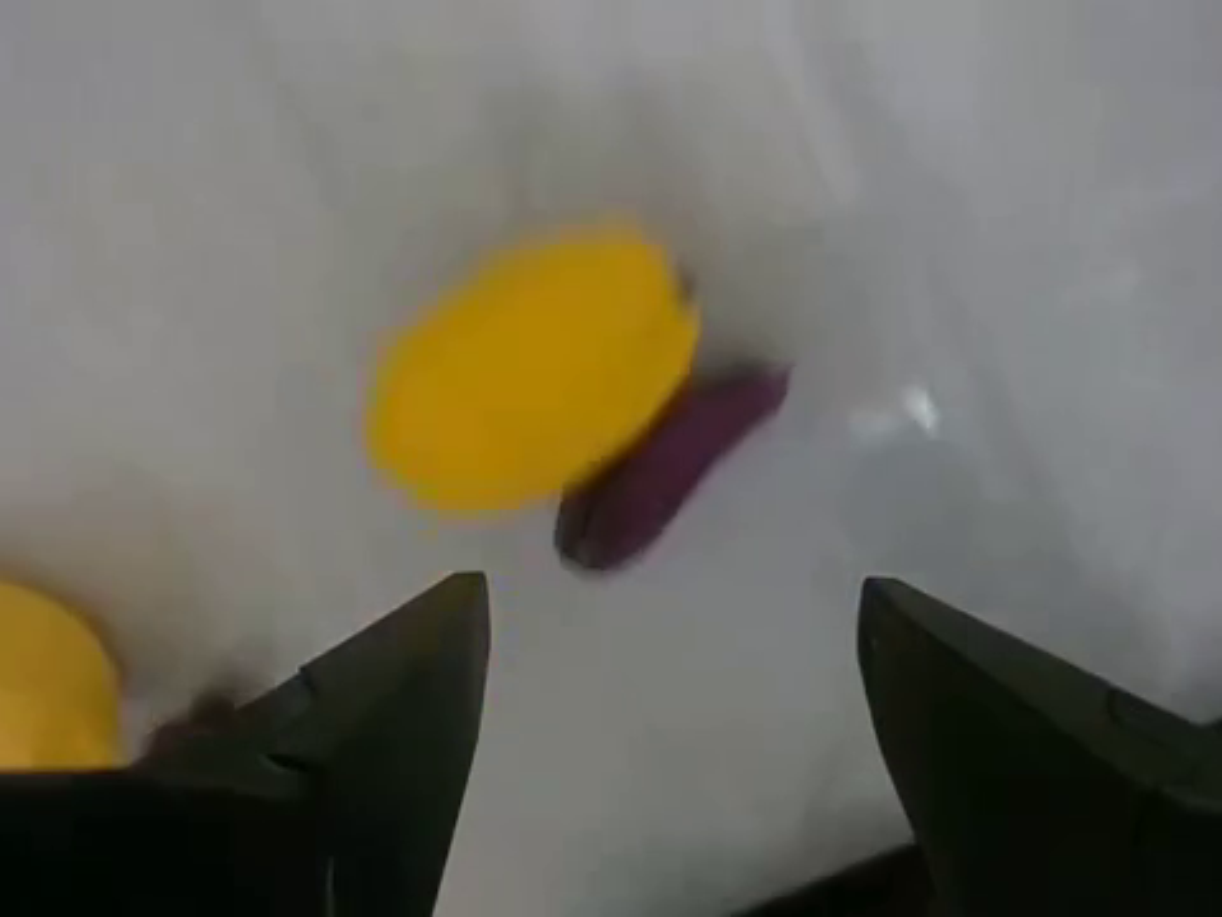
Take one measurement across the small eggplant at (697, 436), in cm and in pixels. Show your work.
Real size ≈ 6.2 cm
Opposite edges: (565, 561), (773, 365)
Apparent size = √((773 - 565)² + (561 - 365)²) = 286 px
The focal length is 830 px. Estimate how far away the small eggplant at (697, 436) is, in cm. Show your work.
Depth = focal length · real size / apparent size = 830 · 6.2 / 286 = 18.0 cm
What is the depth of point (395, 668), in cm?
7.5
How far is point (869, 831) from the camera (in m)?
0.22
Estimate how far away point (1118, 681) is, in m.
0.20
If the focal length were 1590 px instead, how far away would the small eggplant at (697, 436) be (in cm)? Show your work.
Depth = focal length · real size / apparent size = 1590 · 6.2 / 286 = 34.5 cm
